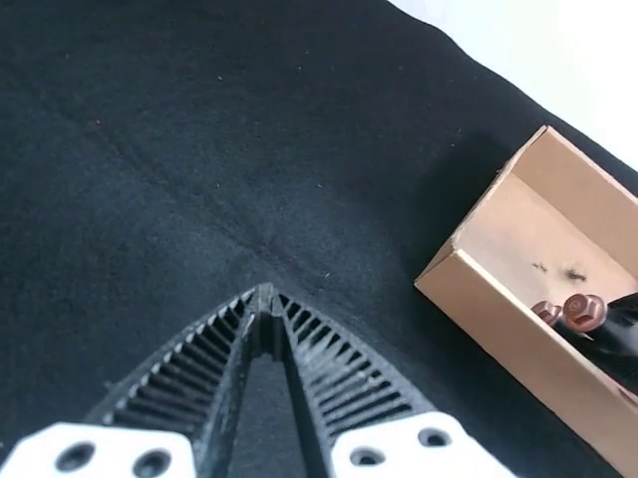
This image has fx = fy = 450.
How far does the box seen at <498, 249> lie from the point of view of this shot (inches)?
10.9 in.
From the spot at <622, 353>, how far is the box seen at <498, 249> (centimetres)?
9.2 cm.
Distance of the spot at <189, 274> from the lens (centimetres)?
19.6 cm.
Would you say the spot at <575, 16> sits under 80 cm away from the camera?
Yes.
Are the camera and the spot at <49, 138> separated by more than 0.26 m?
No.
